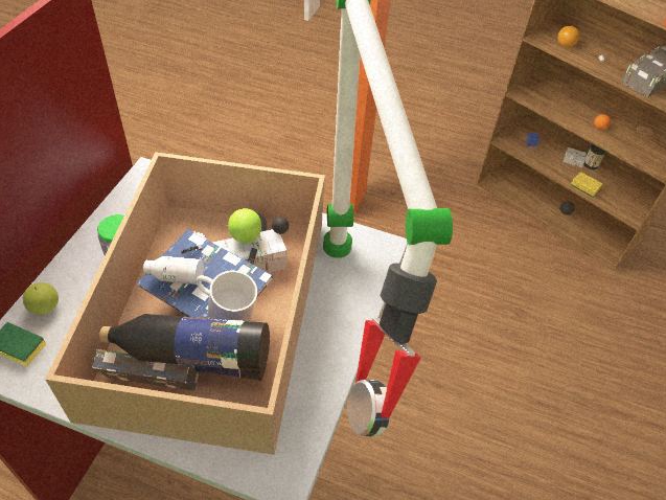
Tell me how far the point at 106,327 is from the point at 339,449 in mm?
1203

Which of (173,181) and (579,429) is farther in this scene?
(579,429)

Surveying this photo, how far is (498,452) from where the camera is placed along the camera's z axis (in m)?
2.211

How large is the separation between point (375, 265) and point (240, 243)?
1.063ft

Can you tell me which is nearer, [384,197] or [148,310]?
[148,310]

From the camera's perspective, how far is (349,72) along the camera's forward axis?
1230mm

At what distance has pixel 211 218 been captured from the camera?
5.245 ft

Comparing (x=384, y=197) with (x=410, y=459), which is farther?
(x=384, y=197)

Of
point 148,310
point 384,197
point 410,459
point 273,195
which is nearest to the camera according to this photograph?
point 148,310

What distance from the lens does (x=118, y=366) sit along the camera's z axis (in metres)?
1.217

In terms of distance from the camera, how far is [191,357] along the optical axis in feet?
3.789

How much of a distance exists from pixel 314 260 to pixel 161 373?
1.523 feet

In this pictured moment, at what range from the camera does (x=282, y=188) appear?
1514 mm

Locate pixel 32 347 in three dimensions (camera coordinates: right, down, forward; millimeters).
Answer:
(-613, 199, 1312)

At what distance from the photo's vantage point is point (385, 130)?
100.5 cm

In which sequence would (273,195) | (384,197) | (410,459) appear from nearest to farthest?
(273,195), (410,459), (384,197)

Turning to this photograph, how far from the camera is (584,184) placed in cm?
266.8

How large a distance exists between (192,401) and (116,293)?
373 millimetres

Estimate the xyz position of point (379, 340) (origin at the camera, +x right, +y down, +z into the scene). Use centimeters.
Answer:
(7.3, 14.3, 101.8)

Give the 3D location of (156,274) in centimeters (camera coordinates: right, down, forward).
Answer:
(-36.2, 5.0, 131.7)

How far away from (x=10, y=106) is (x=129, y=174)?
42.7 centimetres

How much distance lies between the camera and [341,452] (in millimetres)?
2181

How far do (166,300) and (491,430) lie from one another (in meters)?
1.404
